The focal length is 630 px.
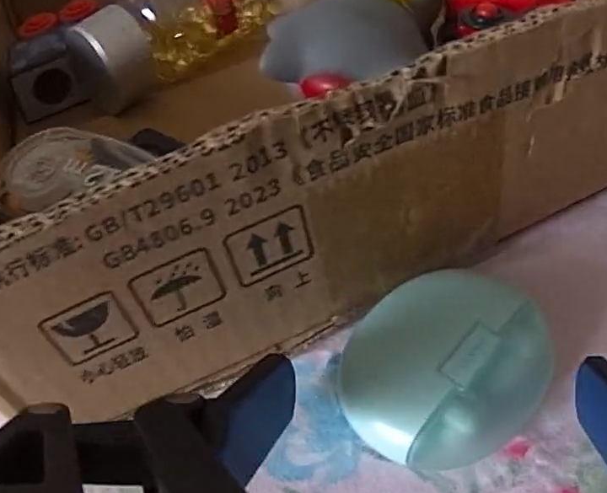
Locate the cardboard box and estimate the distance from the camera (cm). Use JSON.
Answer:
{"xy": [411, 191], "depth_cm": 15.6}

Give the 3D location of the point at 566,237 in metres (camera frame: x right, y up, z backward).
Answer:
(0.085, 0.003, -0.192)

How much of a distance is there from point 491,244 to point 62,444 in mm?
141

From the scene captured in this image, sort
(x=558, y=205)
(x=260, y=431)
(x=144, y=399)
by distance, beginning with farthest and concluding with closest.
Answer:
1. (x=558, y=205)
2. (x=144, y=399)
3. (x=260, y=431)

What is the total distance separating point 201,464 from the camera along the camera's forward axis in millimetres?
84

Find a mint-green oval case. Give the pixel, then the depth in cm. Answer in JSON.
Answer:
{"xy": [446, 367], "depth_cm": 14.3}

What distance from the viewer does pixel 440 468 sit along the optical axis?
145 mm

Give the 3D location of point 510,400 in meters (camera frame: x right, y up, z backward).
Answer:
(0.050, -0.039, -0.146)

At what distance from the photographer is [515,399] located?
147 mm

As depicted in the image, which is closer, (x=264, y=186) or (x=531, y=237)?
(x=264, y=186)

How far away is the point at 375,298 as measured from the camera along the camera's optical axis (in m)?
0.181

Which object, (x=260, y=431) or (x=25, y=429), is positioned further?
(x=260, y=431)

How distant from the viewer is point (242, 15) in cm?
25.5

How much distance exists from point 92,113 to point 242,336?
13.9 cm

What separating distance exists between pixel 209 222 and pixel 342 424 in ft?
0.220

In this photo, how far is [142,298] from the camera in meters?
0.143

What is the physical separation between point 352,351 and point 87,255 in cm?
6.7

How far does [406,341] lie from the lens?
147mm

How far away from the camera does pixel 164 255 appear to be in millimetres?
137
